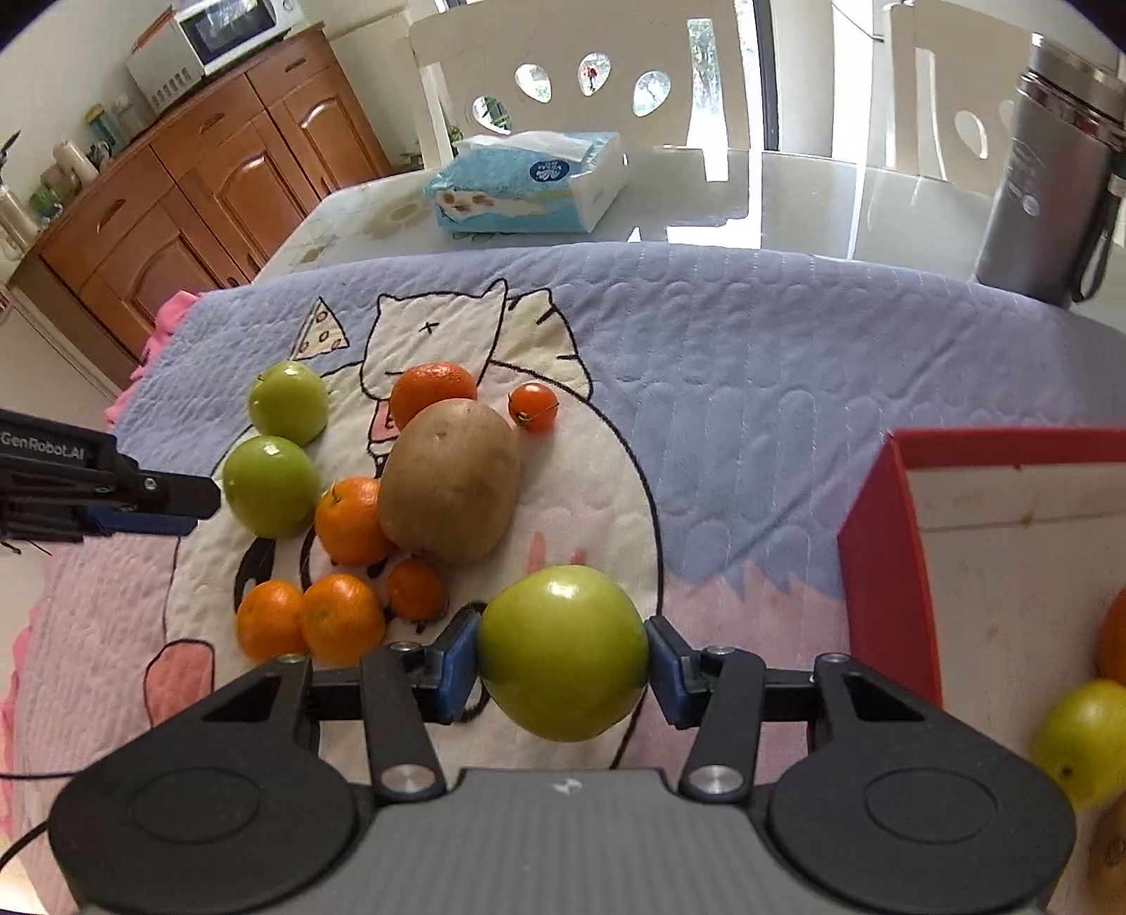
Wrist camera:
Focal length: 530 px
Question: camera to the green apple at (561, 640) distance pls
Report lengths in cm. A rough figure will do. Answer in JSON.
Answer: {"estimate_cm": 11}

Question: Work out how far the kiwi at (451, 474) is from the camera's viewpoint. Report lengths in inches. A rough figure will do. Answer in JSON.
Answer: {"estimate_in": 7}

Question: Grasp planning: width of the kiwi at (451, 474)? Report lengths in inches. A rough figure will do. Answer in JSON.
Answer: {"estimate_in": 2}

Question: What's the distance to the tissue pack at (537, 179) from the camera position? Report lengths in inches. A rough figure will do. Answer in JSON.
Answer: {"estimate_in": 12}

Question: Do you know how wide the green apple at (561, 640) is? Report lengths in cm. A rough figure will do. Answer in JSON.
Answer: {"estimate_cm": 4}

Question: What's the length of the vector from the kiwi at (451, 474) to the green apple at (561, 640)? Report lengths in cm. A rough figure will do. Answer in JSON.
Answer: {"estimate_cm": 9}

